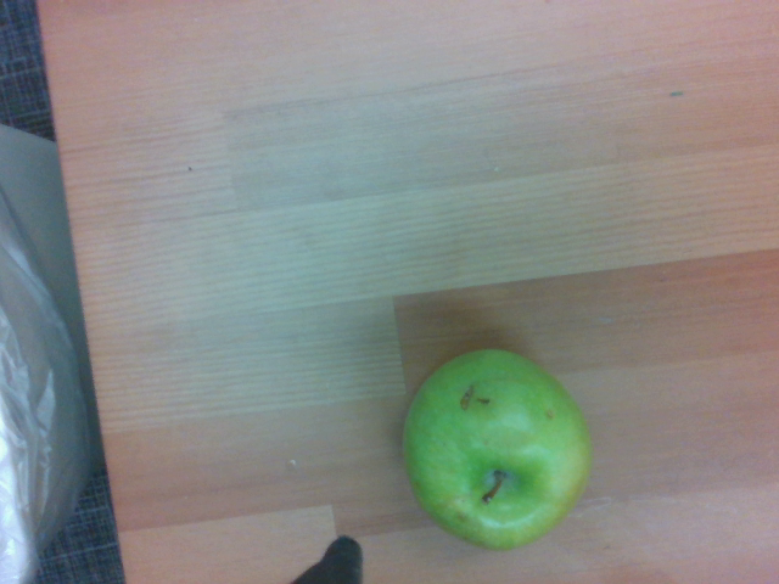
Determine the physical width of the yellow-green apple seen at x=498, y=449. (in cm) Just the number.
6.6
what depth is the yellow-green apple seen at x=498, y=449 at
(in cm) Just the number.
24.8
